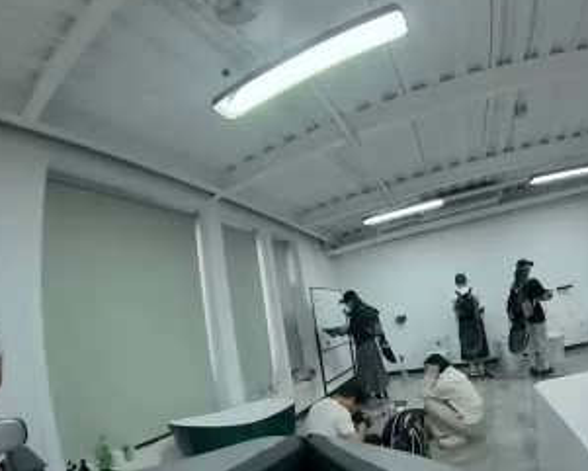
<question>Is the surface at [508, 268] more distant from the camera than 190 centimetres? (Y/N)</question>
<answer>Y</answer>
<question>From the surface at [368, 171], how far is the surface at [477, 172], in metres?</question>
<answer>Somewhere around 1.450 metres.</answer>
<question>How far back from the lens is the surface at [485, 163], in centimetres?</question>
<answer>The camera is 343.4 centimetres from the surface at [485, 163].</answer>
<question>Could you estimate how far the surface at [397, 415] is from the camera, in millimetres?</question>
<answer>1911 millimetres or so.</answer>
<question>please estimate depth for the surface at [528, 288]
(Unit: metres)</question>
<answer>Approximately 3.112 metres.</answer>
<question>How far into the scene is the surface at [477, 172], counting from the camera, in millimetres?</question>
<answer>It's roughly 3475 millimetres from the lens.</answer>
